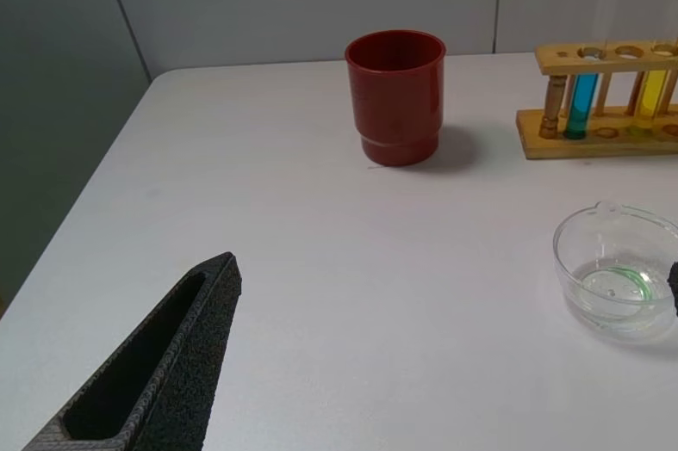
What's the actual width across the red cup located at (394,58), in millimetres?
It's about 73 millimetres across.
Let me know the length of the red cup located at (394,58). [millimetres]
It comes to about 115 millimetres.
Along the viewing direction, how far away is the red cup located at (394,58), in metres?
0.488 metres.
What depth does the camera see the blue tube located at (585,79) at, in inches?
Close to 17.6 inches.
